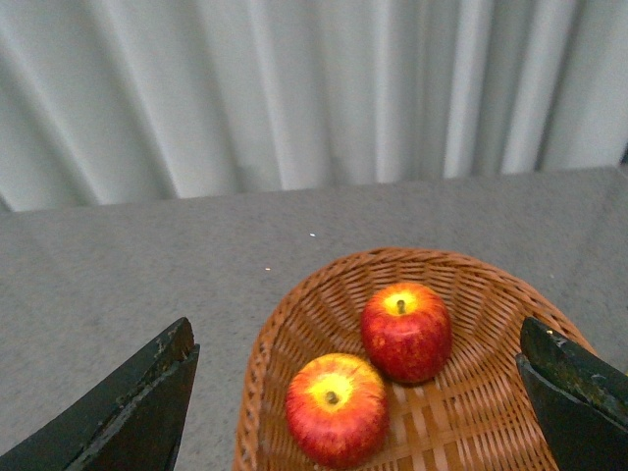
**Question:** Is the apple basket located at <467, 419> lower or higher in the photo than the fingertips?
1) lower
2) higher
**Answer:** 1

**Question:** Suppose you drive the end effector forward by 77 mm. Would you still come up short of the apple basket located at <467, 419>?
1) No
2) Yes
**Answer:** 2

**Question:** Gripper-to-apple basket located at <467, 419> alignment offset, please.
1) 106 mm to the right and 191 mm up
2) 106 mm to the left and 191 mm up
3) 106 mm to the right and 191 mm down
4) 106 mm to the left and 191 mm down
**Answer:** 3

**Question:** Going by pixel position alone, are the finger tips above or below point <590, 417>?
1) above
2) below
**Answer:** 1

